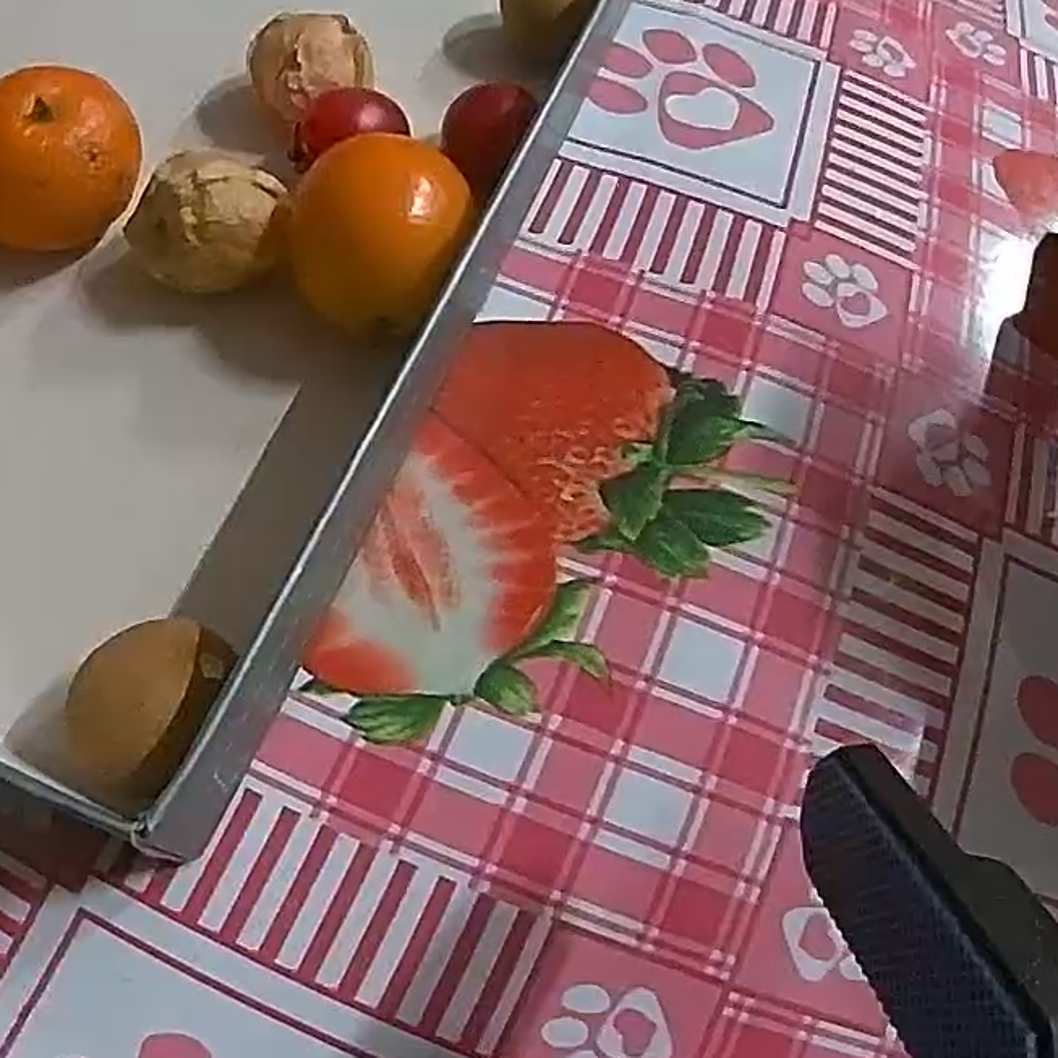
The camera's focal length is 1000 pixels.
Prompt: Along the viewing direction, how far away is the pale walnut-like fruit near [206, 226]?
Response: About 17.0 cm.

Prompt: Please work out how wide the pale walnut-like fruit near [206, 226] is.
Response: About 2.8 cm.

